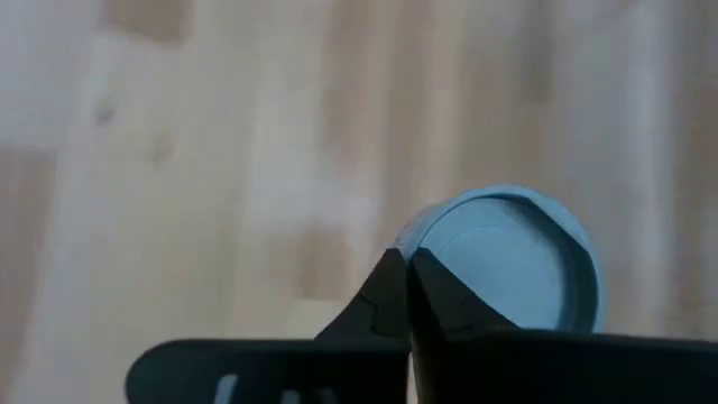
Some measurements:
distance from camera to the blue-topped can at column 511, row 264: 12 centimeters.
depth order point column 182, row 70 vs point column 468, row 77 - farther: Point column 468, row 77.
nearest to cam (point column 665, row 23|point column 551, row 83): Point column 551, row 83.
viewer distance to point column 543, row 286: 13 centimeters.
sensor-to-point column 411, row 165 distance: 26 centimeters.
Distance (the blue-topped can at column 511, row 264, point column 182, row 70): 21 centimeters.
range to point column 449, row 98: 28 centimeters.
